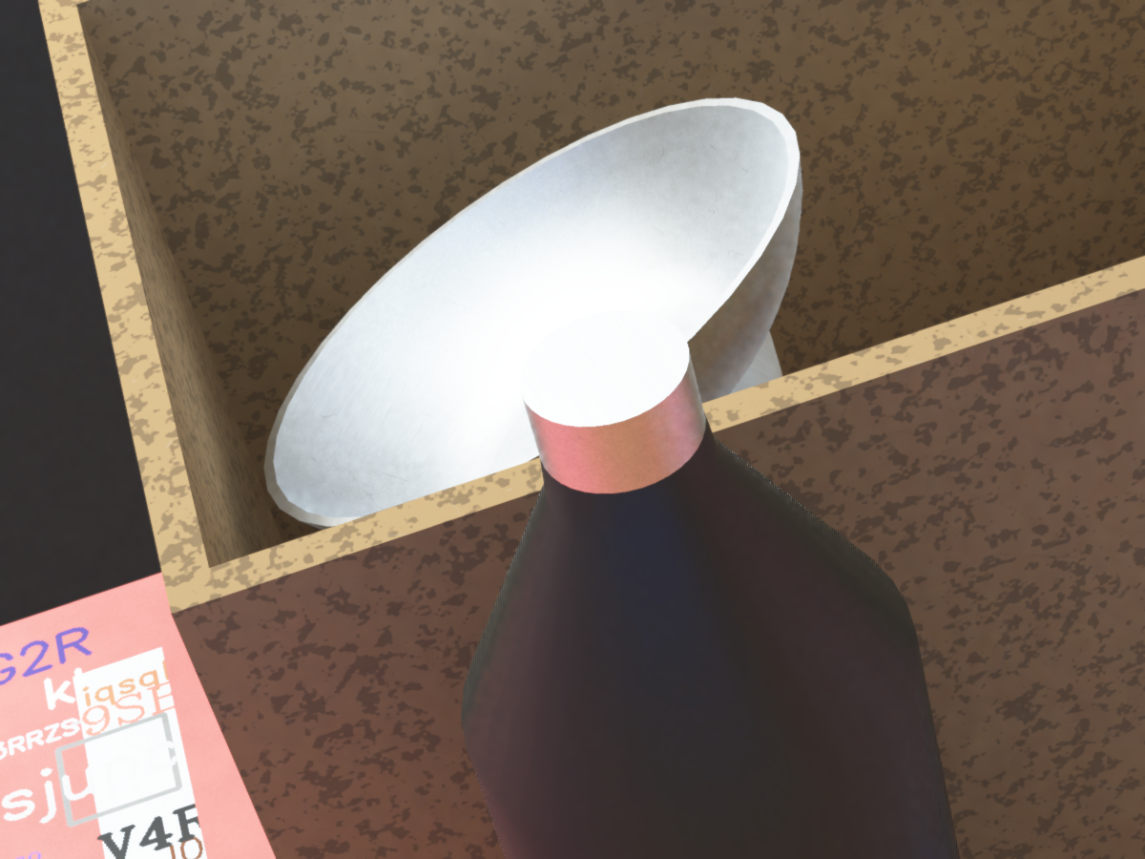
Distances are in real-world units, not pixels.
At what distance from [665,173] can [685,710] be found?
306 millimetres

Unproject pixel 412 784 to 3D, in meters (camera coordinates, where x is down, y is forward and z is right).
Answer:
(0.080, 0.678, -0.036)

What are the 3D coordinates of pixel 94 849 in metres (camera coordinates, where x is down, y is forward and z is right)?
(0.125, 0.889, -0.142)

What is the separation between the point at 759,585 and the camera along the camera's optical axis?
530mm

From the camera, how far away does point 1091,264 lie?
3.172ft

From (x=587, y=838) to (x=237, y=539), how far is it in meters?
0.232

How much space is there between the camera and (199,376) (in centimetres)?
81.7

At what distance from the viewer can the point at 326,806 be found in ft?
2.216

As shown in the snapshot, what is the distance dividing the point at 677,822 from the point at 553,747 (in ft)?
0.086

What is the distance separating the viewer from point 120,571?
1417 mm

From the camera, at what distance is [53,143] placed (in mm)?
1265

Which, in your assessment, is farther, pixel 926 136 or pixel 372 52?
pixel 926 136

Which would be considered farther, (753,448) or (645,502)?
(753,448)

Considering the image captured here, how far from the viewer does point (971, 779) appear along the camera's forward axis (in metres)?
0.724

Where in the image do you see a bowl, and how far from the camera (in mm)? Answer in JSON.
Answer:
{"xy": [530, 274], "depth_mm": 829}

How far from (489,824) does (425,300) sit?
188 mm

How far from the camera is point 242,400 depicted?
0.916 m

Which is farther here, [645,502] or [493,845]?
[493,845]
